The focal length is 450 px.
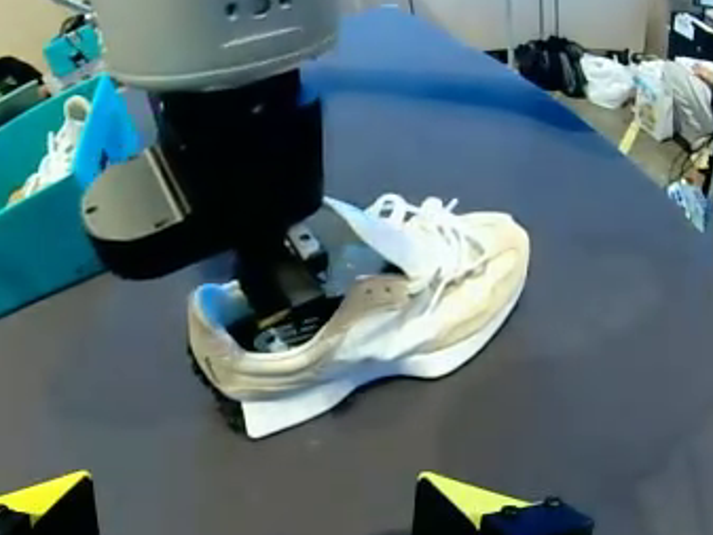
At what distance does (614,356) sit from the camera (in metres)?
0.336

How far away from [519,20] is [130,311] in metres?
2.534

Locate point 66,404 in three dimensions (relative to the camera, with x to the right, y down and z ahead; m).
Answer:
(-0.282, 0.134, 0.358)

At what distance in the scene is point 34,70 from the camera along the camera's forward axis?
1442 millimetres

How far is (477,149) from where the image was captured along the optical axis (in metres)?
0.542

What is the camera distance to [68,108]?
595mm

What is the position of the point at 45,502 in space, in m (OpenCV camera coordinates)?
(-0.065, 0.051, 0.069)

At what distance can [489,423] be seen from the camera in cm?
31.5

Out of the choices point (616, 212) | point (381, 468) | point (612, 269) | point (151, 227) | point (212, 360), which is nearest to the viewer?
point (151, 227)

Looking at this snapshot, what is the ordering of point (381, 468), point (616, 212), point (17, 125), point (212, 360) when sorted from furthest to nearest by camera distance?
point (17, 125), point (616, 212), point (381, 468), point (212, 360)

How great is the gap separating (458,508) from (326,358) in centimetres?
20.3

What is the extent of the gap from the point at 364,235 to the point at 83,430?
0.314m

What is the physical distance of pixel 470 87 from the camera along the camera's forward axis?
0.652 m

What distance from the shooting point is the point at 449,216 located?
13.23 inches

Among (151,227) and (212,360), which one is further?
(212,360)

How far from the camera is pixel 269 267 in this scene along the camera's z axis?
220mm

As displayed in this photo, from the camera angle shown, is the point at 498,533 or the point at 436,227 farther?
the point at 436,227

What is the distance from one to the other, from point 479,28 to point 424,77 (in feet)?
6.158

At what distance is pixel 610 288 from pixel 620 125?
206.1 centimetres

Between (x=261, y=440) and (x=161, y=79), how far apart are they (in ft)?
0.915

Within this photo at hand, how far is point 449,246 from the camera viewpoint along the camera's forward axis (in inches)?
12.69

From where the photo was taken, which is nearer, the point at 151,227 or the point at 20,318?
the point at 151,227

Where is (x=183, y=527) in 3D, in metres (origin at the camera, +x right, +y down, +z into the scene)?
(-0.123, 0.197, 0.277)
